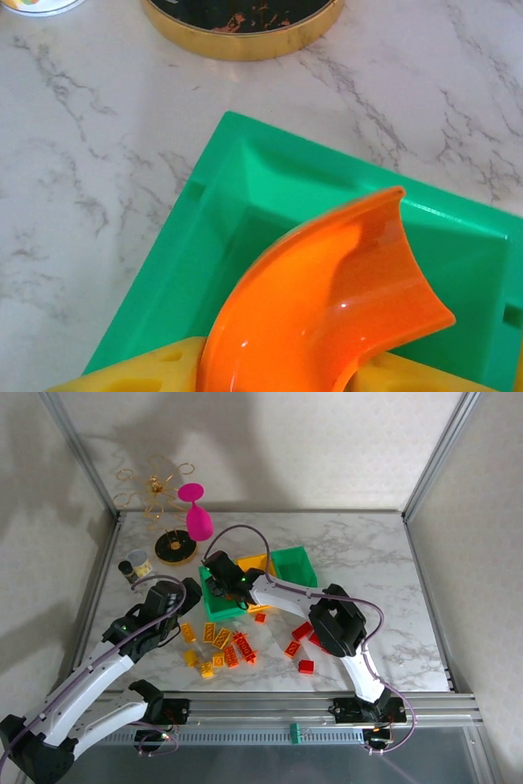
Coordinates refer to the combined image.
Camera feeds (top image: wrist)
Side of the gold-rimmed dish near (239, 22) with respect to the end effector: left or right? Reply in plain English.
Compared with the jaws, the gold-rimmed dish near (239, 22) is off to the left.

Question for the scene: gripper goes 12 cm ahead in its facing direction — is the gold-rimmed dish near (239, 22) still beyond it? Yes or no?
yes

